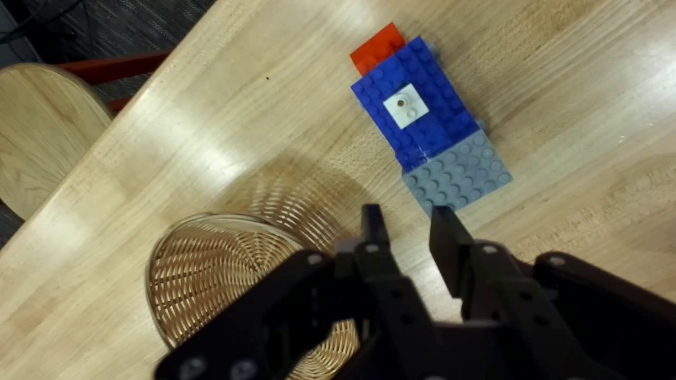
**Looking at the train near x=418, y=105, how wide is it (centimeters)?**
4.5

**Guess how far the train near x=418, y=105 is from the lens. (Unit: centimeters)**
19.0

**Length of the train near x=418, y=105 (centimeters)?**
11.5

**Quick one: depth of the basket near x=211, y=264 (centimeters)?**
32.1

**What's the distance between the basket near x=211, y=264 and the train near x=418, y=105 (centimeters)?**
22.0

